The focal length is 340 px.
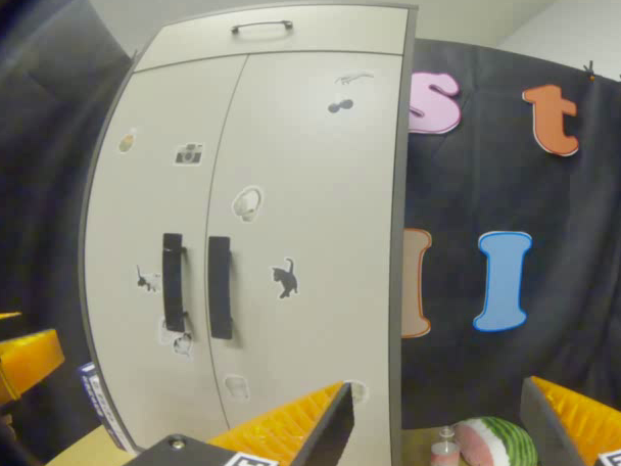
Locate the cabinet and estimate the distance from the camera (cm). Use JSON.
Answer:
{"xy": [256, 229], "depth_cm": 45.5}

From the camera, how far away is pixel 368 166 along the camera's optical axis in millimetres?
444

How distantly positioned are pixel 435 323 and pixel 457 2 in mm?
2361

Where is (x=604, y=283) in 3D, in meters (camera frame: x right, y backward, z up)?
(0.839, -0.660, -0.169)

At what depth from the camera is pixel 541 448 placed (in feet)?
0.256

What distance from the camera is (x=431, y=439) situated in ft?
2.421

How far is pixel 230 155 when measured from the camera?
47.2cm

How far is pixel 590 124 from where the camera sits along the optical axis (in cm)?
68.2

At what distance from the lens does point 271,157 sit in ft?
1.521

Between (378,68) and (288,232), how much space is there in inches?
12.59

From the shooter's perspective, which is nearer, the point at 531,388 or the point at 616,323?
the point at 531,388

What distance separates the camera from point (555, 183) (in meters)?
0.722

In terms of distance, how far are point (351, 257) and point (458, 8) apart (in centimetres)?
241.1

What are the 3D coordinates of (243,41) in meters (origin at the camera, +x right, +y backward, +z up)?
(-0.162, -0.503, 0.385)

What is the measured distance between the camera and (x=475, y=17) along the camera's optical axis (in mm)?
1733

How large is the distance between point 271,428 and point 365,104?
469 millimetres

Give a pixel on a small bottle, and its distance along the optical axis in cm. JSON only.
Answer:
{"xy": [445, 457], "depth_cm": 53.1}

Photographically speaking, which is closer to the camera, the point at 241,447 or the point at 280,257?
the point at 241,447

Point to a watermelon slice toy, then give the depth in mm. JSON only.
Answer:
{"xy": [497, 452], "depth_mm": 482}

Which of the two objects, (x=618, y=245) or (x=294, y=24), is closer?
(x=294, y=24)
